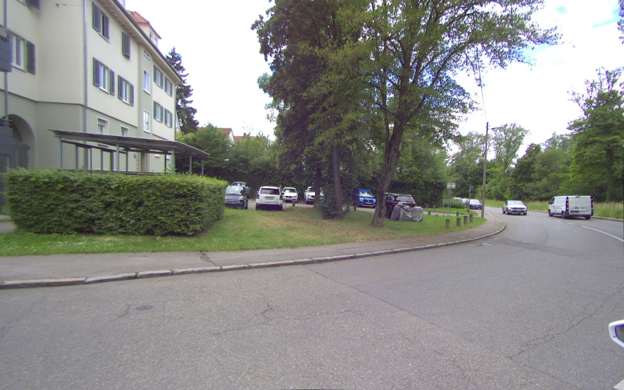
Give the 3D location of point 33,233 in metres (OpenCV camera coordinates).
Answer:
(-7.35, 0.90, 8.39)

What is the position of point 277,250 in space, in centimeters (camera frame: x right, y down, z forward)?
(-99, 138, 862)

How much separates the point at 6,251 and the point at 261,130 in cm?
2938

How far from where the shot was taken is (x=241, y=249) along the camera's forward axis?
8.43 metres

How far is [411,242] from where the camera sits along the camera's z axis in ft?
35.8

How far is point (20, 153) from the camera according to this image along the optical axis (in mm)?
15907

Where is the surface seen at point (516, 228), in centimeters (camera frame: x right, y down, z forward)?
(1128, 169, 1784)

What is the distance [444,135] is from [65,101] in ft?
60.3

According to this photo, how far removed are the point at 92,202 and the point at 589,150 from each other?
47743 mm

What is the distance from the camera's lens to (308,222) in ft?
46.6

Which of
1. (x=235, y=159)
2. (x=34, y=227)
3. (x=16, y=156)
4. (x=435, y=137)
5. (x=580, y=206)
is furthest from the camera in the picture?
(x=235, y=159)

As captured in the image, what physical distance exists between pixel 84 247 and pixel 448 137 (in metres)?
13.6

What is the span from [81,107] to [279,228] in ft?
42.6

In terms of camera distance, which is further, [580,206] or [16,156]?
[580,206]

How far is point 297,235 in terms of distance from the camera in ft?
36.2

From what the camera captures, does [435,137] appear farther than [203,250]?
Yes

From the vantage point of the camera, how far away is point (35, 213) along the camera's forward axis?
860 centimetres

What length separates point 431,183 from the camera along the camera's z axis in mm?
35298

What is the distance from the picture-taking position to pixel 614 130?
1446 inches

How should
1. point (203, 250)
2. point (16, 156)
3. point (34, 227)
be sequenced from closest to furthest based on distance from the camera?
point (203, 250), point (34, 227), point (16, 156)

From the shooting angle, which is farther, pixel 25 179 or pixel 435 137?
pixel 435 137

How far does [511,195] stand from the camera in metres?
58.7

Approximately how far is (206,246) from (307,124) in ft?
25.7
